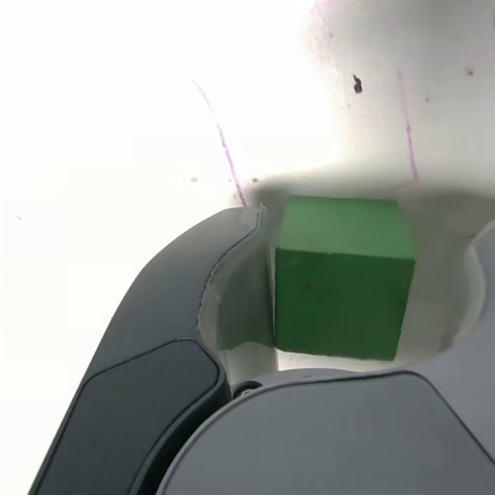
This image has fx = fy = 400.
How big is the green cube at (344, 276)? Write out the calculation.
Real span ≈ 5.2 cm
Endpoints: (339, 355), (349, 199)
Span in pixels = sqrt((349 - 339)^2 + (355 - 199)^2) = 156 px
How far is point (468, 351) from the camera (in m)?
0.063
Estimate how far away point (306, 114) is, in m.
0.131
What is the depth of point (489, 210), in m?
0.137
